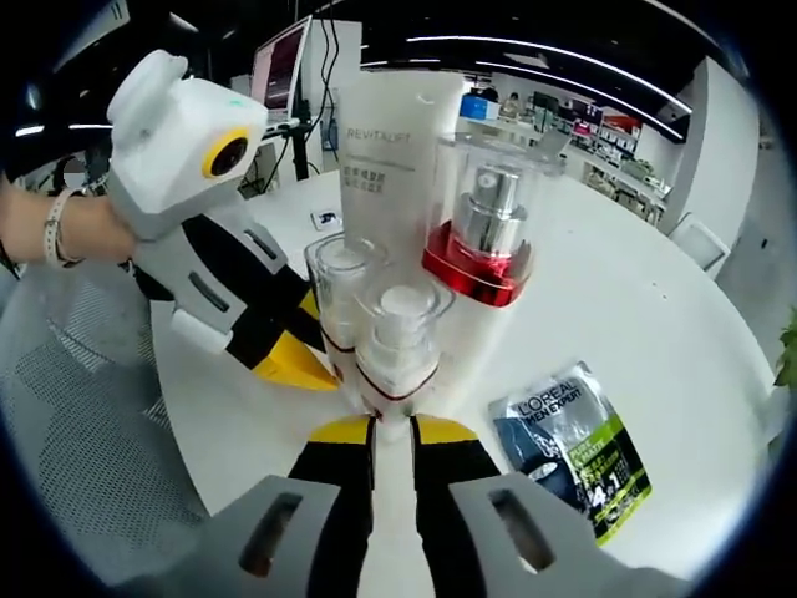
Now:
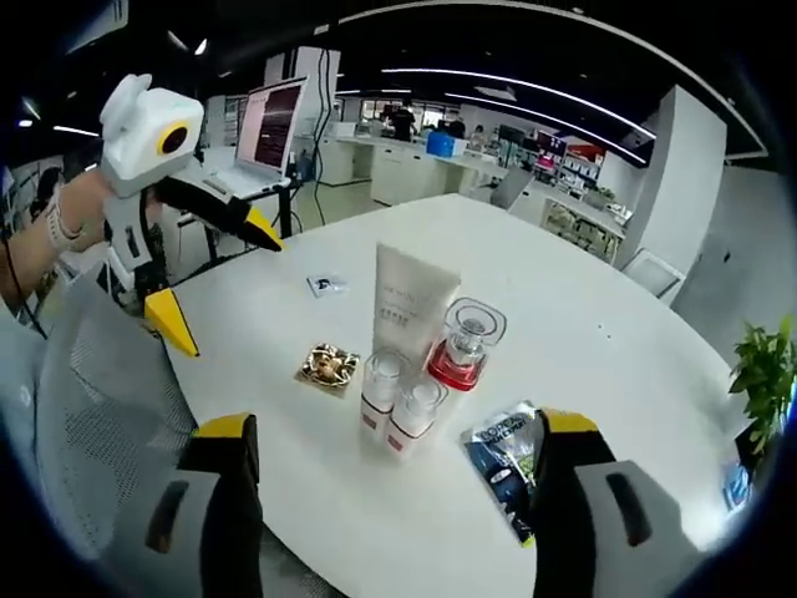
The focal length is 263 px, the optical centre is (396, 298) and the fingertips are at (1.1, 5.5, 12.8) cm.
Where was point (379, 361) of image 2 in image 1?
[330, 248]
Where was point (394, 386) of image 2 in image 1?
[353, 293]
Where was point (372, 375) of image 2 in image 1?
[319, 271]
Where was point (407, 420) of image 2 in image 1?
[382, 365]
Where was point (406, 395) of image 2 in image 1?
[372, 308]
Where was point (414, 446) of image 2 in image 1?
[398, 413]
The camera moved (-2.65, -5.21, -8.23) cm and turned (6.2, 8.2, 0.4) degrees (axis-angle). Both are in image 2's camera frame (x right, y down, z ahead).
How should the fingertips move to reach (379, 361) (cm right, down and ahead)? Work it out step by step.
In image 1: (330, 248)
Lens distortion: small
With the camera's turn undone = (330, 248) rotated by (-6.2, -8.2, -0.4) degrees = (289, 276)
Shift in x = 289 - 379 = -90 px
Pixels from centre = 289 - 396 = -107 px
Depth = (focal length × move right - pixels from centre × move ahead) / shift = (263 × (-2.65) - (-107) × (-8.23)) / (-90) = (-696.95 - 880.61) / (-90) = -1577.56 / (-90) = 17.5 cm
Right of the camera = (x - centre x) × depth / focal length = (379 - 396) × 17.5 / 263 = -1.1 cm
Down from the camera = (y - centre y) × depth / focal length = (361 - 298) × 17.5 / 263 = 4.2 cm
Offset = (right, down, depth) - fingertips = (-1.1, 4.2, 17.5) - (1.1, 5.5, 12.8) = (-2.2, -1.3, 4.7) cm
Between the fingers? no
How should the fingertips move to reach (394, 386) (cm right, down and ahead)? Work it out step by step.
In image 1: (353, 293)
Lens distortion: small
With the camera's turn undone = (353, 293) rotated by (-6.2, -8.2, -0.4) degrees = (313, 322)
Shift in x = 313 - 394 = -81 px
Pixels from centre = 313 - 396 = -83 px
Depth = (focal length × move right - pixels from centre × move ahead) / shift = (263 × (-2.65) - (-83) × (-8.23)) / (-81) = (-696.95 - 683.09) / (-81) = -1380.04 / (-81) = 17.0 cm
Right of the camera ≈ -0.1 cm
Down from the camera ≈ 5.9 cm
Offset = (right, down, depth) - fingertips = (-0.1, 5.9, 17.0) - (1.1, 5.5, 12.8) = (-1.2, 0.4, 4.2) cm
Between the fingers? no
